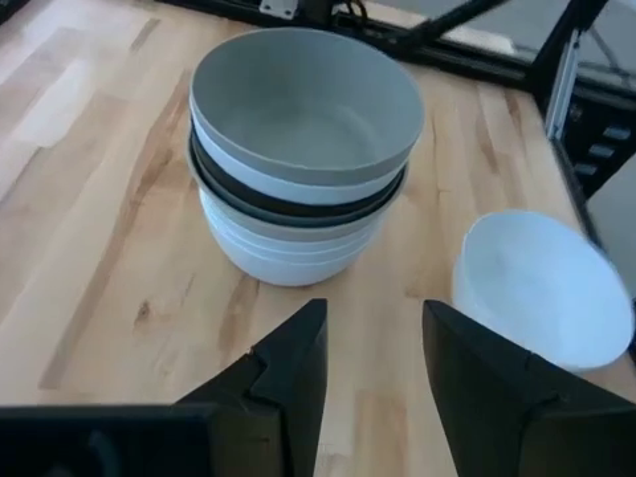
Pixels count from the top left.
- offset from gripper axis to the grey bowl at column 306, row 107 (cm): left 3.7 and up 3.9
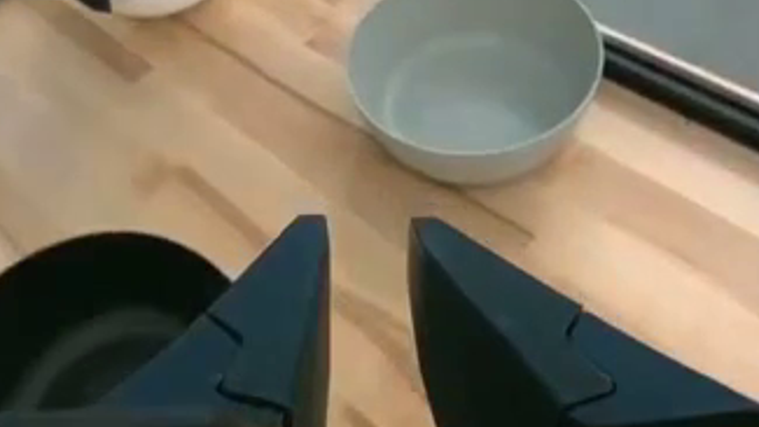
- offset from gripper axis to the black bowl at column 73, row 318 (cm): left 12.8 and down 16.7
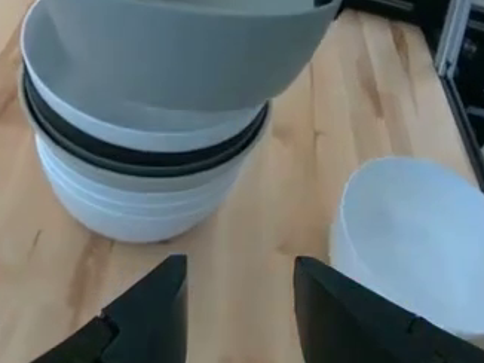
- offset from gripper axis to the grey bowl at column 180, row 24 (cm): left 1.8 and up 5.3
